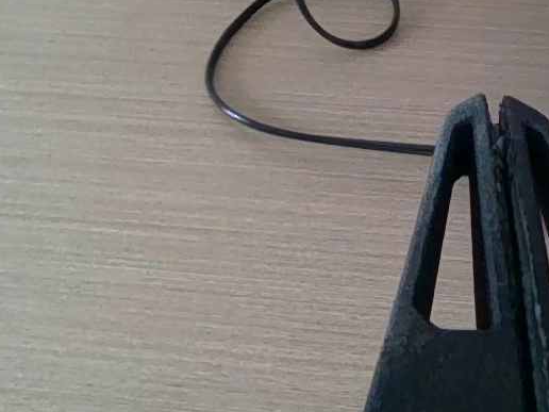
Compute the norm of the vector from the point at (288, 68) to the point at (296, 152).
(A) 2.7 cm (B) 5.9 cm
(B) 5.9 cm
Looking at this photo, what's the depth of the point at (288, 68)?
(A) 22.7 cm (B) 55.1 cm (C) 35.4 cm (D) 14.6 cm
(C) 35.4 cm
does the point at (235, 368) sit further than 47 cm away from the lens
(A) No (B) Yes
(A) No
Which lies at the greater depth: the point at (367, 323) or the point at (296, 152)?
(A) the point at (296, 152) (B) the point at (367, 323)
(A) the point at (296, 152)
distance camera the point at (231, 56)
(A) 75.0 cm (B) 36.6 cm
(B) 36.6 cm
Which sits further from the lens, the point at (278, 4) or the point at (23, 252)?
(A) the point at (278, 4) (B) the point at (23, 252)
(A) the point at (278, 4)
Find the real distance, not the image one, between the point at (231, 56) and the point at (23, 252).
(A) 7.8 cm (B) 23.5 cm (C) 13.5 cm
(C) 13.5 cm
